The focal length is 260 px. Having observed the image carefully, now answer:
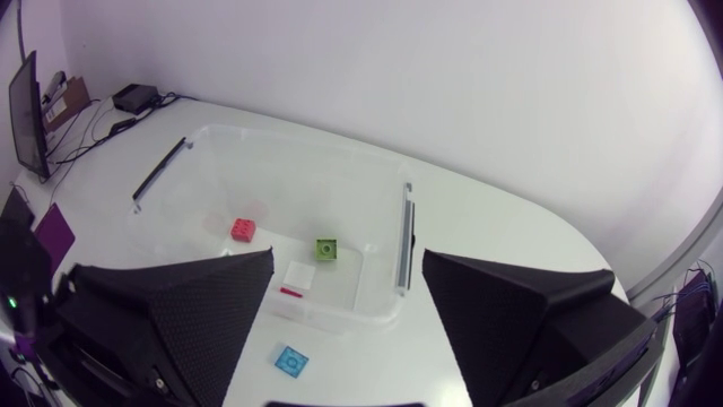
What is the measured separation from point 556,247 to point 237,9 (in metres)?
0.923

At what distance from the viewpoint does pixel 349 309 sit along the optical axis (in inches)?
13.10

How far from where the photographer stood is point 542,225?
1.563 ft

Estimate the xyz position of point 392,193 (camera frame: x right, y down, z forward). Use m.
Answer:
(0.049, 0.004, 0.305)

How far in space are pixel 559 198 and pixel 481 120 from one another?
1.036ft

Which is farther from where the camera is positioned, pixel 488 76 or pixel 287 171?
pixel 488 76

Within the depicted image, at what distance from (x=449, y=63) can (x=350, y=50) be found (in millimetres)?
198

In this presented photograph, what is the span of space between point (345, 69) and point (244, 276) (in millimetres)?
515

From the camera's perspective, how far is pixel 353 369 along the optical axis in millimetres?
274

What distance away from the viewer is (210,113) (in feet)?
2.113

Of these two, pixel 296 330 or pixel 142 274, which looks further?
pixel 296 330

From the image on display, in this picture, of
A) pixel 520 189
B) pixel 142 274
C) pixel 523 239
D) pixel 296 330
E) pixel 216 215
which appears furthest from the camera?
pixel 520 189

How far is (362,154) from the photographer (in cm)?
29.0

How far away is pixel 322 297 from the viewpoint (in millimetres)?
342

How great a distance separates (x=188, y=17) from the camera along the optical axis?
0.491 m

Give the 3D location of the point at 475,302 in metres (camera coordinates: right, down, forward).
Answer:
(0.037, 0.033, 0.065)

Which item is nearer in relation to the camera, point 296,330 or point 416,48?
point 296,330

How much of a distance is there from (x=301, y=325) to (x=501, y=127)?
519mm

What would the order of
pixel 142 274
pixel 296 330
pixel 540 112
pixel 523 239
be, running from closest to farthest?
pixel 142 274, pixel 296 330, pixel 540 112, pixel 523 239

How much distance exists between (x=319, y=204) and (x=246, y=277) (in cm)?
27.0

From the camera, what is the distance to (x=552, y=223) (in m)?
0.486

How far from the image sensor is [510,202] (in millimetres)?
514

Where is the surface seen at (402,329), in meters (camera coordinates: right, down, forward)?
(0.072, 0.195, 0.318)
